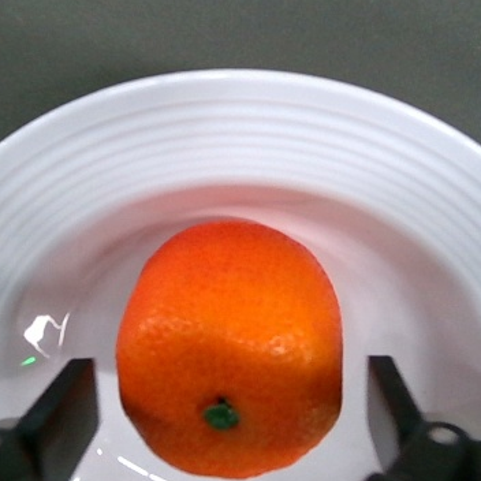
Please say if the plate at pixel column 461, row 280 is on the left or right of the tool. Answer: right
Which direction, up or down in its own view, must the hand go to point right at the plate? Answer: up
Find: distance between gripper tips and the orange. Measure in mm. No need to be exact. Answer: 47
